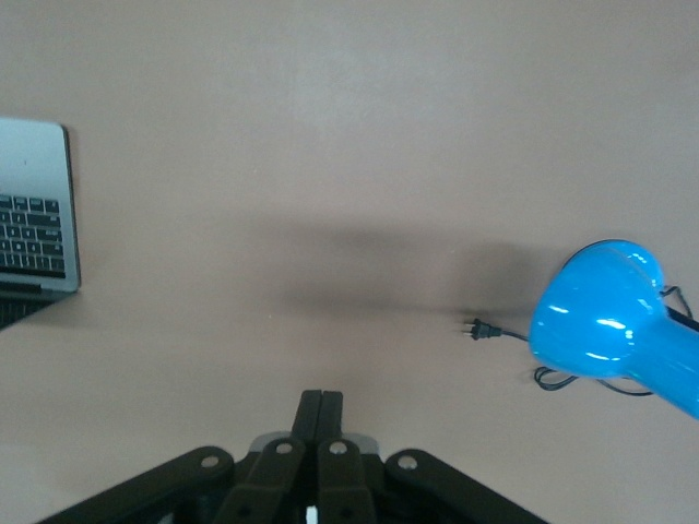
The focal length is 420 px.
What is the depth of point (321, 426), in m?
0.131
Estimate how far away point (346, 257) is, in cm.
54.6
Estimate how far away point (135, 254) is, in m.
0.545
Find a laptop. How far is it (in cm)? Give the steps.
Position in the image: (39, 268)
Edges: (39, 121), (39, 309)
Size in pixels = 309 - 121 = 188 px
True size: about 22.9 cm
Depth = focal length * true size / size in pixels = 420 * 22.9 / 188 = 51.2 cm
